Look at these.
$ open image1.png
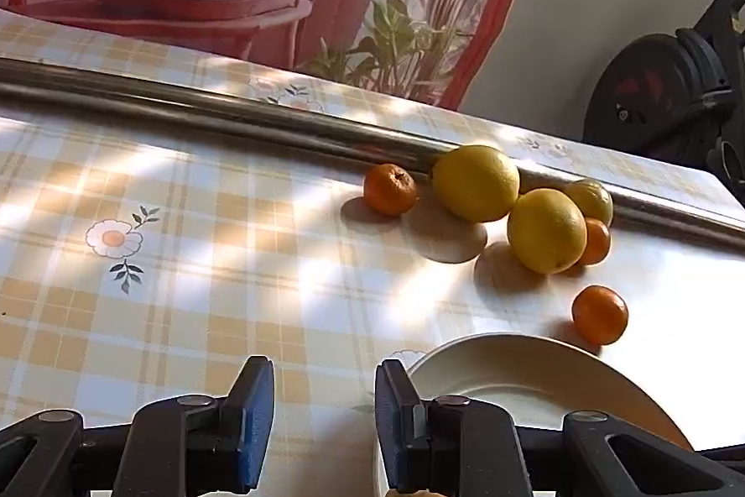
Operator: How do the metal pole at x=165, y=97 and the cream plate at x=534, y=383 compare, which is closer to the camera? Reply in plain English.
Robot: In the comparison between the metal pole at x=165, y=97 and the cream plate at x=534, y=383, the closer to the camera is the cream plate.
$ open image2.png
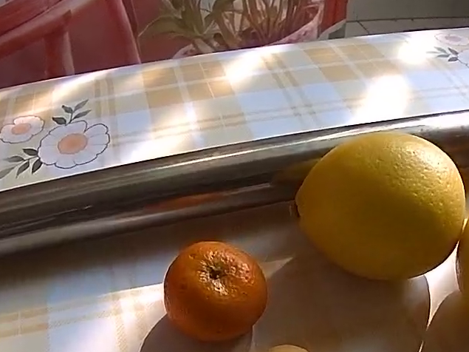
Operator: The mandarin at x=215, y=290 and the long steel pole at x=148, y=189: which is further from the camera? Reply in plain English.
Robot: Of the mandarin at x=215, y=290 and the long steel pole at x=148, y=189, the camera is farther from the long steel pole.
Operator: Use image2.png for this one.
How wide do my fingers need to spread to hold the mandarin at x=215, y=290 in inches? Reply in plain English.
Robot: To fit around the mandarin at x=215, y=290, the fingers should spread 1.4 inches.
